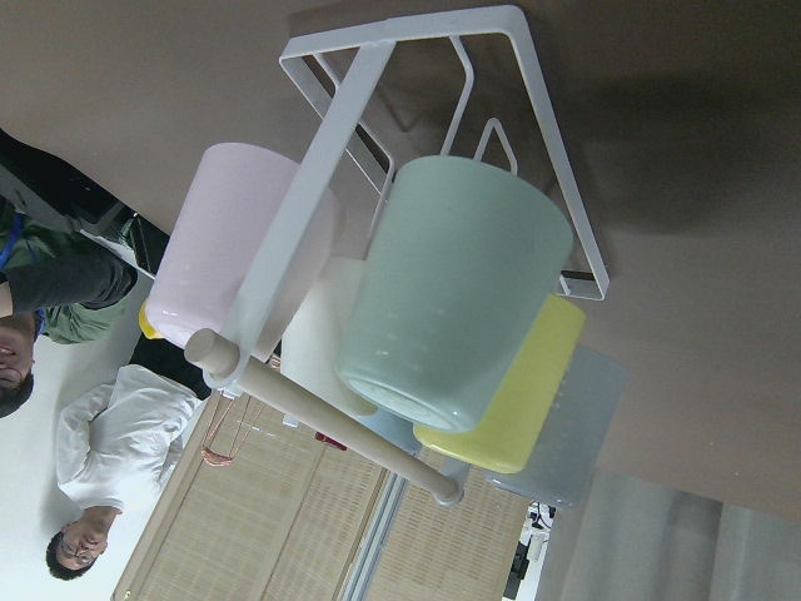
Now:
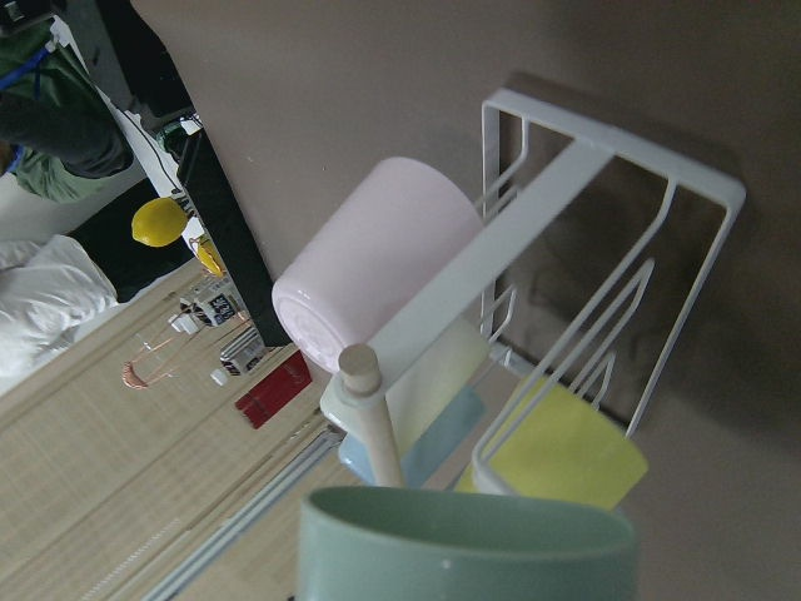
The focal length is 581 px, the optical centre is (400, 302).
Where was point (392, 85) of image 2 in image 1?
[221, 90]
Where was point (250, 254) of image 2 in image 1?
hidden
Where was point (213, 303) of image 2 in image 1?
hidden
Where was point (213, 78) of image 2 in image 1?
[113, 167]
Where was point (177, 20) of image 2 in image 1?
[54, 136]
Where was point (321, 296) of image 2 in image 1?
[182, 302]
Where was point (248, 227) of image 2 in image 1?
hidden
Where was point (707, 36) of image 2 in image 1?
out of view
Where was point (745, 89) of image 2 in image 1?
out of view
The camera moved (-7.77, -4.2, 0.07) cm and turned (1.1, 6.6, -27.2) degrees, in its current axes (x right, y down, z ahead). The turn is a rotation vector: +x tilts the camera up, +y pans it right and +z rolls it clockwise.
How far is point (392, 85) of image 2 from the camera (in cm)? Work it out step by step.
Match in image 1: (221, 90)
Lens distortion: small
Without the rotation = (221, 90) rotated by (-1.1, -6.6, 27.2) degrees = (268, 20)
Shift in x = 268 - 392 = -124 px
Pixels from centre = 268 - 400 = -132 px
Depth = (focal length × move right - pixels from centre × move ahead) / shift = (581 × (-7.77) - (-132) × 0.07) / (-124) = (-4514.37 - (-9.24)) / (-124) = -4505.13 / (-124) = 36.3 cm
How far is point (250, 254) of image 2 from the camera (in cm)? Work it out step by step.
Match in image 1: hidden, so can't triangulate
Depth by eye ≈ 79.0 cm
